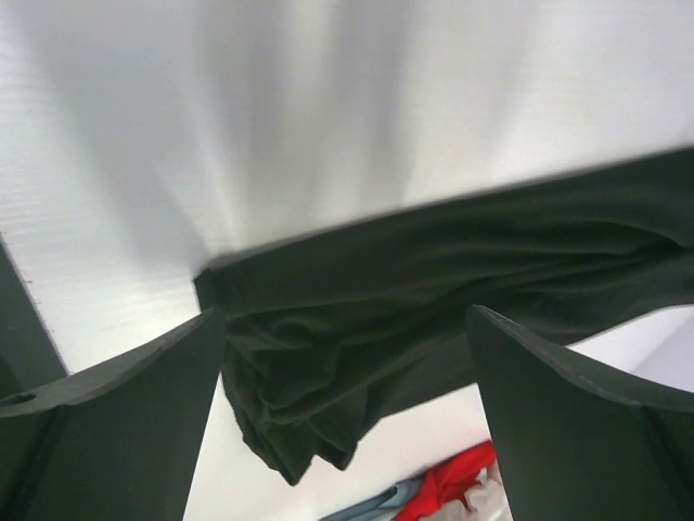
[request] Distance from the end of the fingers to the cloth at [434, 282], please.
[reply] Around 8.1cm, I'd say.
